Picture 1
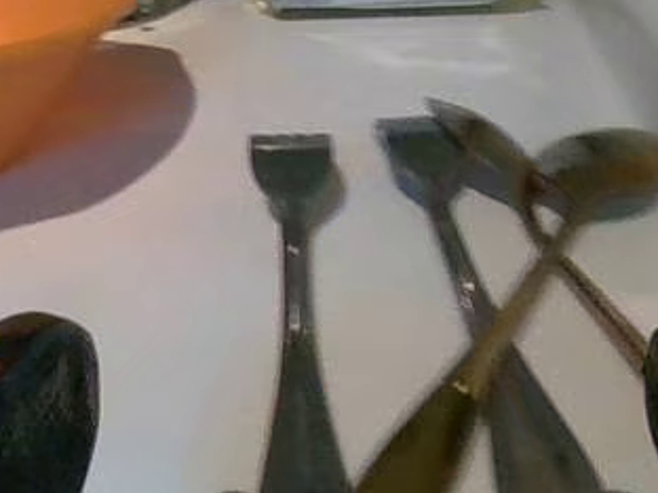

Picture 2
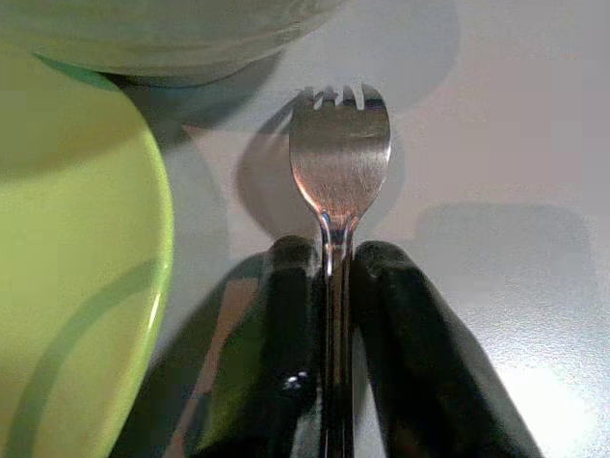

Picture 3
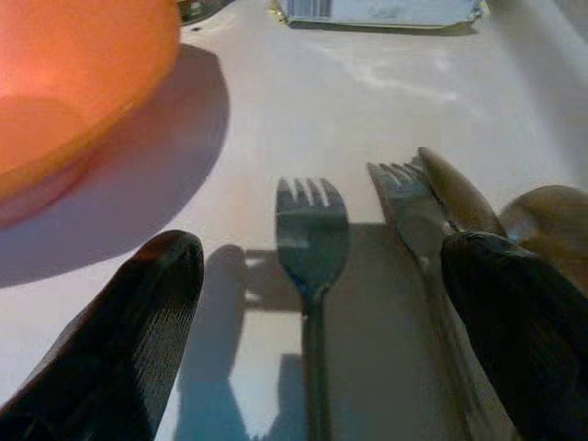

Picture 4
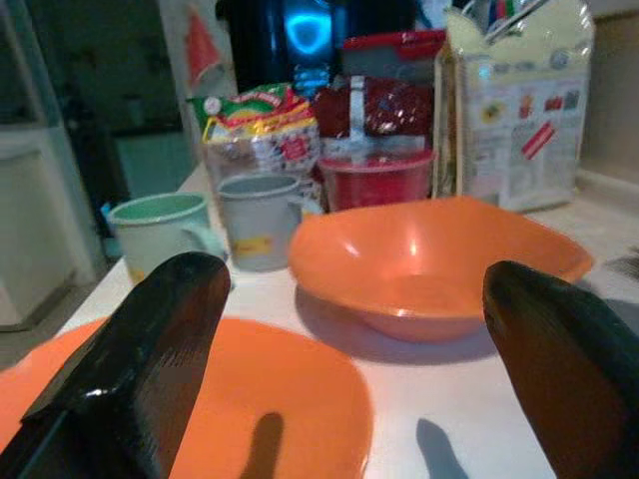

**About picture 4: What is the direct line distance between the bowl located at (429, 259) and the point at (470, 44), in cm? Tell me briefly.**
roughly 23.8 cm

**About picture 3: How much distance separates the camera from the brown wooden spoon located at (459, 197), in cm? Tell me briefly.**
Approximately 14.7 cm.

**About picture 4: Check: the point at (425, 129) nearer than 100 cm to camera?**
yes

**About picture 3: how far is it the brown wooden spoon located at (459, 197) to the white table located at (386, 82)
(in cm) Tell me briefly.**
Estimated: 9.9 cm.

